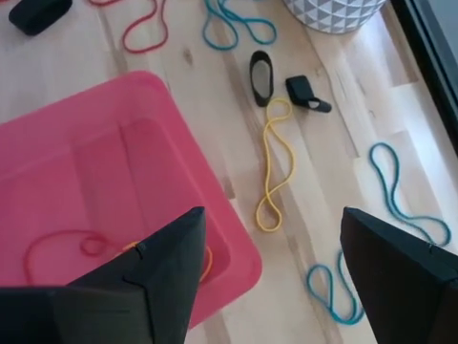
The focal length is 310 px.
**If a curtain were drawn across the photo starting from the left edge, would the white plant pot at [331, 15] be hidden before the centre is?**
no

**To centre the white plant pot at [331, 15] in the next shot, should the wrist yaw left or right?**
right

